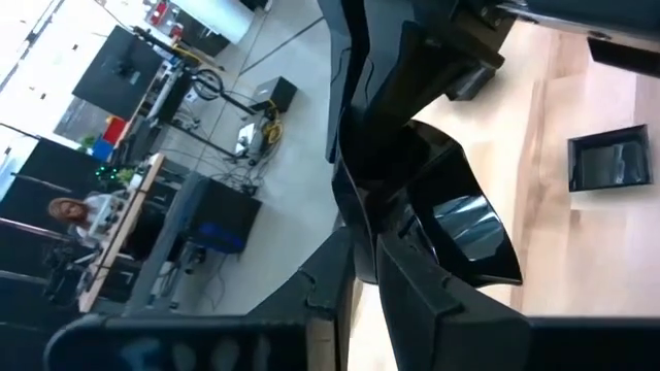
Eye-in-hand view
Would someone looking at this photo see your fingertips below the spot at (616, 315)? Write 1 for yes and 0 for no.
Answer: 0
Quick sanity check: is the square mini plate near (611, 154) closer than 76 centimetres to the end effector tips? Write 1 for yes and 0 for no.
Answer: 1
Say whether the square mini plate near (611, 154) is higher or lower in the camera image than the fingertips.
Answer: higher
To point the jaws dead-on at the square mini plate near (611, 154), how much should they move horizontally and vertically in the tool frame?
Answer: right by 26.0 centimetres, then down by 2.3 centimetres
